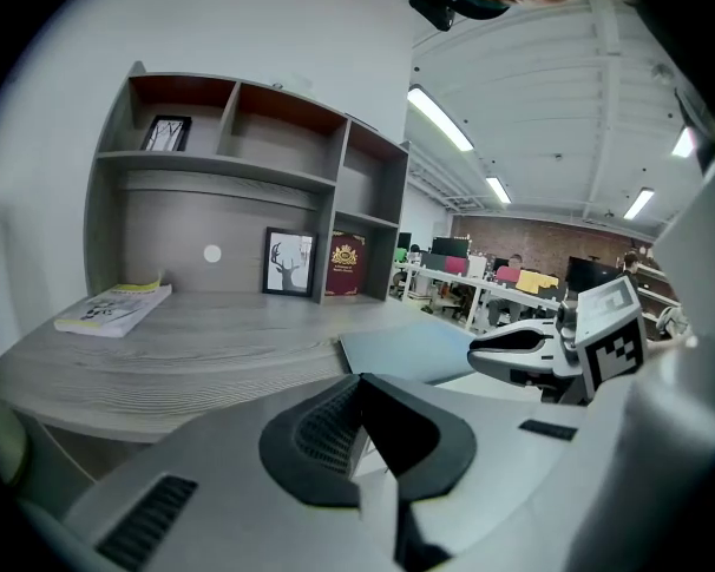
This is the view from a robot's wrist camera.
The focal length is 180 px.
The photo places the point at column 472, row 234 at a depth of 4.57 m.
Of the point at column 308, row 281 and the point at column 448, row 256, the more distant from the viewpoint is the point at column 448, row 256.
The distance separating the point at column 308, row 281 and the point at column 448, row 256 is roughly 2.41 m.
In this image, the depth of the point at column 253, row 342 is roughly 0.26 m.
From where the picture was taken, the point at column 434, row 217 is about 4.72 m away.
